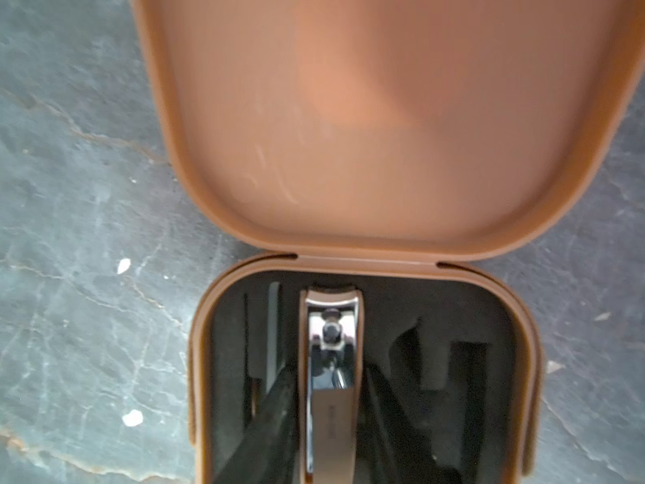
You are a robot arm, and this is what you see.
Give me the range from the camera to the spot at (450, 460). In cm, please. Somewhere near 9.5 centimeters.
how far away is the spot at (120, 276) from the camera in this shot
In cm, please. 10.9 centimeters or so.
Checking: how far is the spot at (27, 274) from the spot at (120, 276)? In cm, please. They're about 3.8 centimeters apart.
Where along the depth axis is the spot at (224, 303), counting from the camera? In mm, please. 93 millimeters, roughly.
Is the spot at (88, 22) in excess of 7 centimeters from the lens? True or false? True.
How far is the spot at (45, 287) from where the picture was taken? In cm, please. The spot at (45, 287) sits about 11.2 centimeters away.
